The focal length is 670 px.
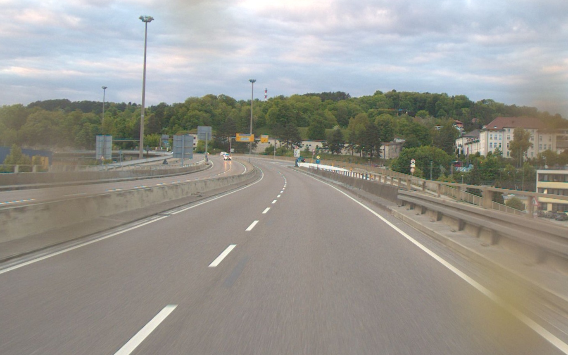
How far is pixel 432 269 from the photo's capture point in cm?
1014

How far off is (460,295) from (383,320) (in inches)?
66.1

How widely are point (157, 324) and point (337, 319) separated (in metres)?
1.78

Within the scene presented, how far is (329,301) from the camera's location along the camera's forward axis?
7698 millimetres

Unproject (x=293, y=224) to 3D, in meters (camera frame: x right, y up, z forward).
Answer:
(0.27, -1.22, 18.24)

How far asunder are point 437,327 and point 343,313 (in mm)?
1024

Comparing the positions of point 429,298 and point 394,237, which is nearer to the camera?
point 429,298

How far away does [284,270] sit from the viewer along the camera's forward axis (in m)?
10.0

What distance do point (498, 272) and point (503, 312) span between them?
2.67m

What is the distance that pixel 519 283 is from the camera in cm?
858

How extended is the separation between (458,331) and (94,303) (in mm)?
4018

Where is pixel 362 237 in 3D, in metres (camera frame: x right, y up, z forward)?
(1.77, -1.28, 14.98)

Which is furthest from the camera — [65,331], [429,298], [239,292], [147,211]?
[147,211]

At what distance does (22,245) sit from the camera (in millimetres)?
12307

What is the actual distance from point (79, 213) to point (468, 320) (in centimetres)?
1181

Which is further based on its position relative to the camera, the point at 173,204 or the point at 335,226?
the point at 173,204

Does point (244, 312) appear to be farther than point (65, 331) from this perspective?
Yes

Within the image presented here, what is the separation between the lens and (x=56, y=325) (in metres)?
6.64

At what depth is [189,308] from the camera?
7.35m

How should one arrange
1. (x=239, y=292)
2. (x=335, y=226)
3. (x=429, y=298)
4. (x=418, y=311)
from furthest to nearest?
1. (x=335, y=226)
2. (x=239, y=292)
3. (x=429, y=298)
4. (x=418, y=311)

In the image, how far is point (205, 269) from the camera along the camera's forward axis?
33.4ft

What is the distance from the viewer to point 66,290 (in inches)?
334

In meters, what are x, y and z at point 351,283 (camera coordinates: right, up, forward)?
(0.90, -1.35, 8.86)
